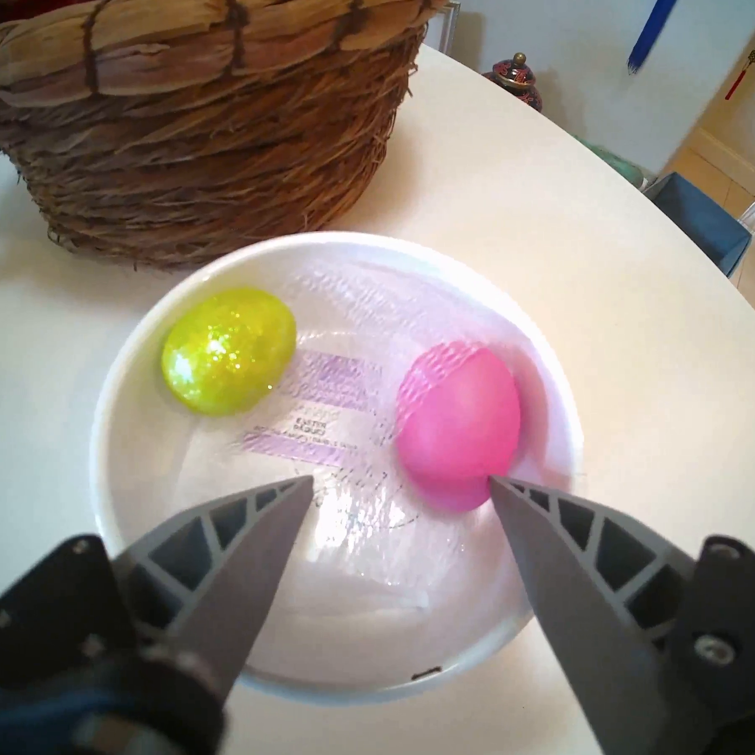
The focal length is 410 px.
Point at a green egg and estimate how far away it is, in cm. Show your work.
Location: (228, 360)
Endpoints: (174, 396), (285, 304)
Apparent size = √((285 − 174)² + (396 − 304)²) = 144 px
Actual size ≈ 4.3 cm
Depth = focal length × actual size ÷ apparent size = 410 × 4.3 ÷ 144 = 12.2 cm
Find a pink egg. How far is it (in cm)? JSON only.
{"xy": [460, 423], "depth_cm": 12.3}
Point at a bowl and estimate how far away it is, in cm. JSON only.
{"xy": [105, 441], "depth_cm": 9.9}
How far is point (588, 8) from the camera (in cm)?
94.3
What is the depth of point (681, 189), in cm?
117.5
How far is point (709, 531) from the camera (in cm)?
16.6
